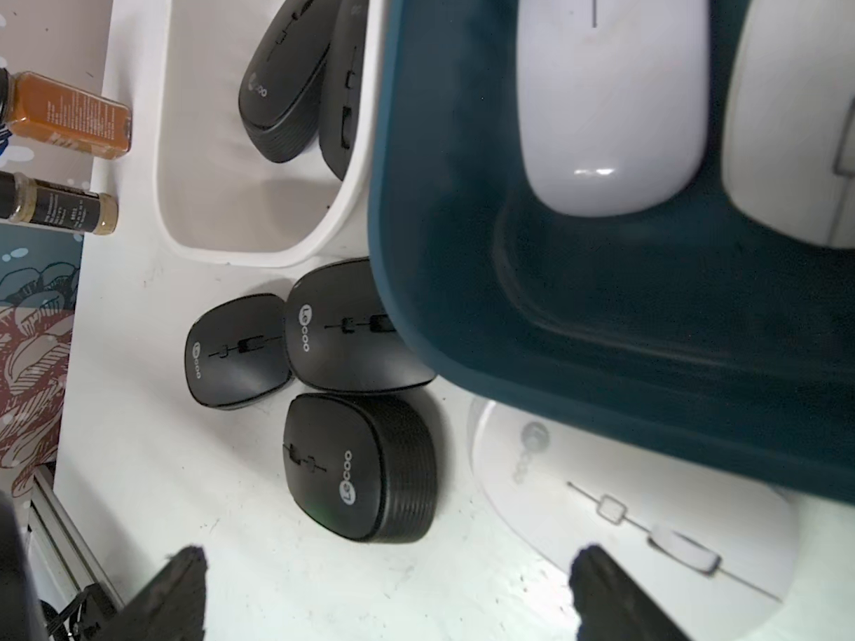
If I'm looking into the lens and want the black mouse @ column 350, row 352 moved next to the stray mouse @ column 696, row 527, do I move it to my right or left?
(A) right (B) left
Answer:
(B) left
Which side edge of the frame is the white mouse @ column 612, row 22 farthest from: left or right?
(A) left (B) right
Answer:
(A) left
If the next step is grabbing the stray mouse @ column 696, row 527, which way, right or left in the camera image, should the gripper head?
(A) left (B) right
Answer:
(B) right
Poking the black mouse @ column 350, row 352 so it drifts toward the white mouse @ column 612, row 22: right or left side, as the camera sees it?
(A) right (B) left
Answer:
(B) left
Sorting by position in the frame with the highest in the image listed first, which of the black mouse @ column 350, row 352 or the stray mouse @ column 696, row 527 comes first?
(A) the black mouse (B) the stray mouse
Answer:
(A) the black mouse
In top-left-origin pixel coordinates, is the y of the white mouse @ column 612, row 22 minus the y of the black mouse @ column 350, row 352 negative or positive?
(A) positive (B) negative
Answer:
(B) negative
